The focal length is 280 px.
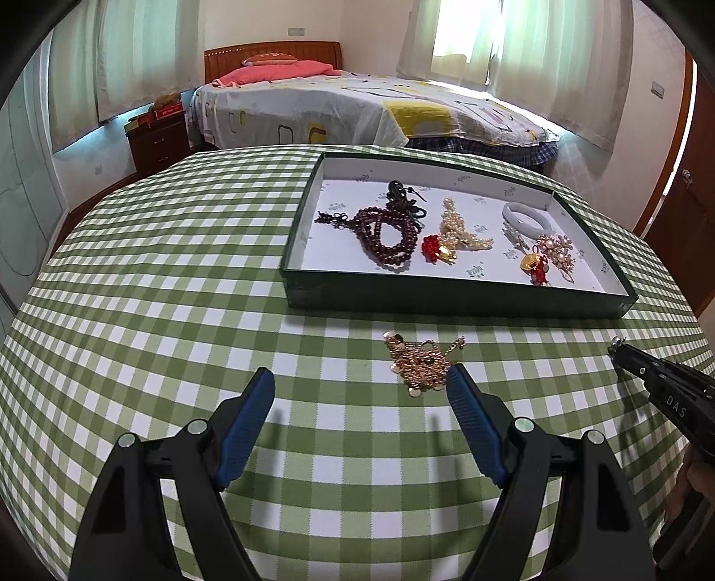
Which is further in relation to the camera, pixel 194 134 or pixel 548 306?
pixel 194 134

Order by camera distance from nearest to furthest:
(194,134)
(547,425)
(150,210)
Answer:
(547,425) < (150,210) < (194,134)

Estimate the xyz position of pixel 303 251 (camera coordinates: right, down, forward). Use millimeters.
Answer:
(-46, -38, 211)

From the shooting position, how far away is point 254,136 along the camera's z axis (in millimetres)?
888

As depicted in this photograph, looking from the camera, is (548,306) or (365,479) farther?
(548,306)

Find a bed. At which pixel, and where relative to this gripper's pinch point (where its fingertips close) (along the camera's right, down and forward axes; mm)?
[358,107], offset (-6, -458, 367)

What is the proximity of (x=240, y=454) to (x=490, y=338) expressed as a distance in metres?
0.17

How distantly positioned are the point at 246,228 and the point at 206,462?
22.4 centimetres

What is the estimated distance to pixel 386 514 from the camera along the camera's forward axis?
10.1 cm

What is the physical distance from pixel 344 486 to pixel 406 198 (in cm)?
26.3

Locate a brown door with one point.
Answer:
(687,216)

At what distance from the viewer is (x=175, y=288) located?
0.18 metres

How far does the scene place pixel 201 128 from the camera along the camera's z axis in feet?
4.72

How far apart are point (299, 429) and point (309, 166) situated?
1.099 ft

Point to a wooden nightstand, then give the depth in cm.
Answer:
[157, 139], 125.7 cm

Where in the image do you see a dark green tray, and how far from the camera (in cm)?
(447, 301), 17.1 cm

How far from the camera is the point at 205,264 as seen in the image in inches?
8.01

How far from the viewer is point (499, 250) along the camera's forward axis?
0.24 meters

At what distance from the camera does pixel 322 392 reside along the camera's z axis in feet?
0.47

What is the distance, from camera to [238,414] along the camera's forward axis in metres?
0.08

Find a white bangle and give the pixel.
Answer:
[527,219]

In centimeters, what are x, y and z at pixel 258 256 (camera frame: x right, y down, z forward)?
(-8.5, -3.5, 21.3)
